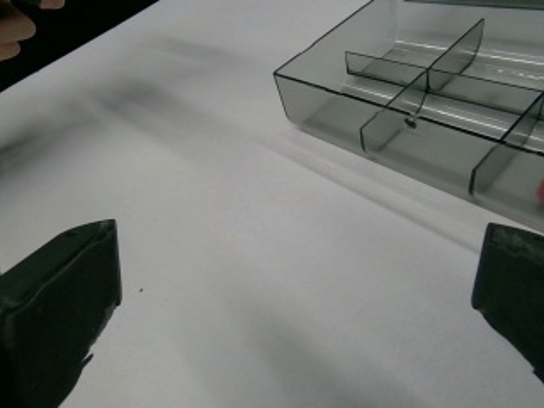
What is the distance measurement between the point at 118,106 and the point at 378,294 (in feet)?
0.99

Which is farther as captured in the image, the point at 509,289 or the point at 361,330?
the point at 361,330

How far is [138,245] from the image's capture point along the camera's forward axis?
0.729 ft

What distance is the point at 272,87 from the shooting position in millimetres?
287

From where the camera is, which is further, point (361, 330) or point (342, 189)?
point (342, 189)

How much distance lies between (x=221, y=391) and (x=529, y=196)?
0.15 m

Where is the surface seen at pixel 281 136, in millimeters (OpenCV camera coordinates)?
(6, -45, 247)

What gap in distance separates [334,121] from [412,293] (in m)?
0.10

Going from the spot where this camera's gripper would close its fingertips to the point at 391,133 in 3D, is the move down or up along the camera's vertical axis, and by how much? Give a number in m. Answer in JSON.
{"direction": "up", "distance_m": 0.040}

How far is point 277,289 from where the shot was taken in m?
0.18

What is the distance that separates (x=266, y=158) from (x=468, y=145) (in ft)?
0.40

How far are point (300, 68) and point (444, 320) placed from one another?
0.16 m

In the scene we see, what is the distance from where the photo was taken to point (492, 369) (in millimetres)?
132

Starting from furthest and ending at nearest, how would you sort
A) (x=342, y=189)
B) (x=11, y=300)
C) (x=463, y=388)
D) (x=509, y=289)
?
(x=342, y=189) > (x=463, y=388) > (x=509, y=289) > (x=11, y=300)

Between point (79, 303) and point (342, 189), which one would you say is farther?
point (342, 189)

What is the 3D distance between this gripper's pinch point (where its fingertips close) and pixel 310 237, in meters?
0.08

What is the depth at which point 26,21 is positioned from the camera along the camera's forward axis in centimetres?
26.9

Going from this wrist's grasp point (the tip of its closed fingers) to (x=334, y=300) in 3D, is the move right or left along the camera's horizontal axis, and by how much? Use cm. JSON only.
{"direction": "right", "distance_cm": 2.3}

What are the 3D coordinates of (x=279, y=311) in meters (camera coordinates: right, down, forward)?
(0.003, 0.049, 0.169)

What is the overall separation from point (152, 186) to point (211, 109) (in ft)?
0.27

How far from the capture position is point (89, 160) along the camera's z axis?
303 mm

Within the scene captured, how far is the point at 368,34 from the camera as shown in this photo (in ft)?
0.83

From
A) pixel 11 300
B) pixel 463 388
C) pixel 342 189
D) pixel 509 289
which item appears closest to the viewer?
pixel 11 300

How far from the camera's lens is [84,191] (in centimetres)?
27.6

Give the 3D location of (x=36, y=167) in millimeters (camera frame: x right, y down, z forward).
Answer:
(-212, -33, 323)

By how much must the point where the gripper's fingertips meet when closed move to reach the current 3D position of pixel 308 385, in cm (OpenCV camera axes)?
(1.0, 6.5, 3.3)

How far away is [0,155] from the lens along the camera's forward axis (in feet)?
1.19
